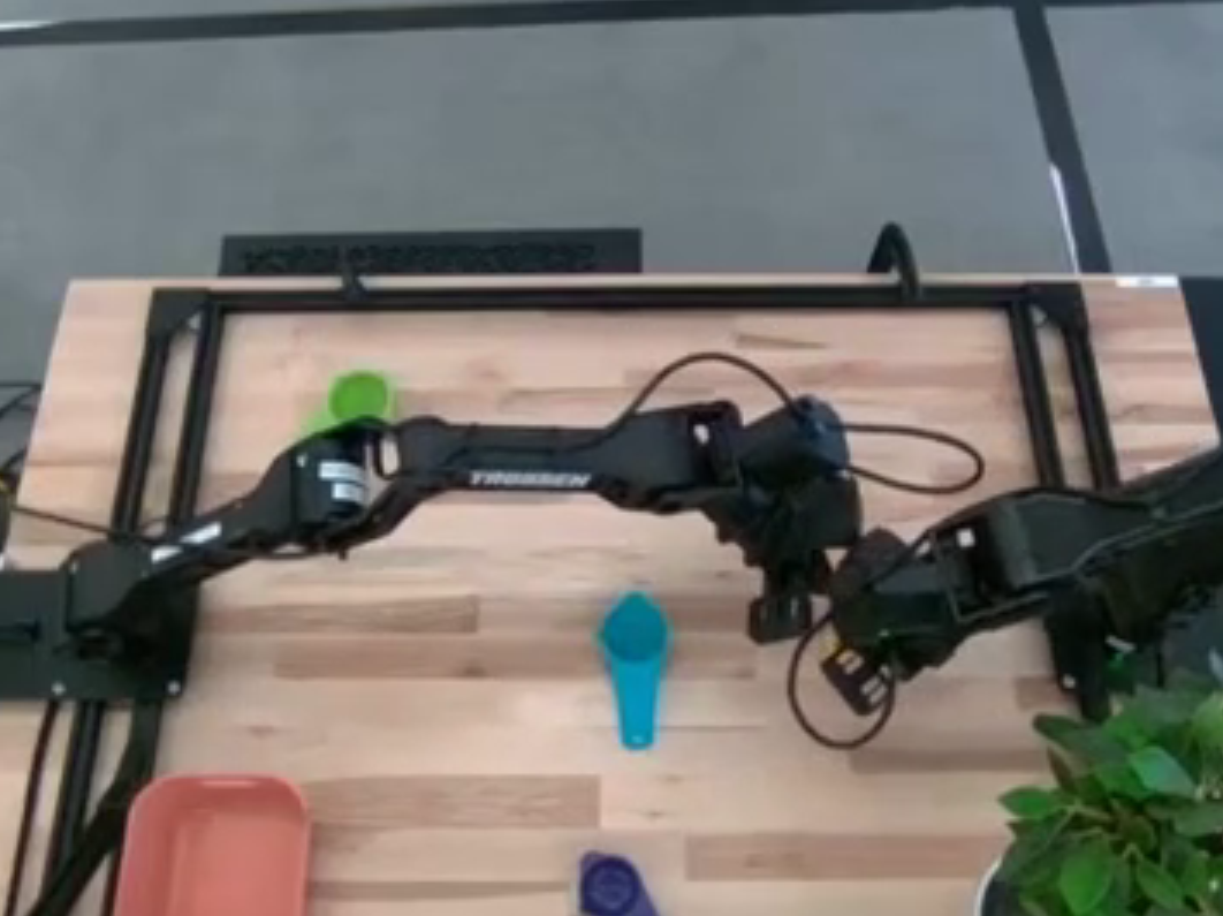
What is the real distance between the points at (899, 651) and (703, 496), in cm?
22.2
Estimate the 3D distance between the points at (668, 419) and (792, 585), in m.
0.181
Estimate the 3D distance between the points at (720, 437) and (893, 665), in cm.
24.5
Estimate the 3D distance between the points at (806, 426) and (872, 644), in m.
0.199
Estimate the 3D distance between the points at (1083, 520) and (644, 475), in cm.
30.3
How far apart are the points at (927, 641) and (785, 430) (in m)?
0.209
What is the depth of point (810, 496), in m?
0.914
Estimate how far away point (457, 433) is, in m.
0.788
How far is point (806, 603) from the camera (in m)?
0.894
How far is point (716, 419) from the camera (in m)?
0.876
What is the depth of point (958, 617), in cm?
77.6
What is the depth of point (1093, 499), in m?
0.738
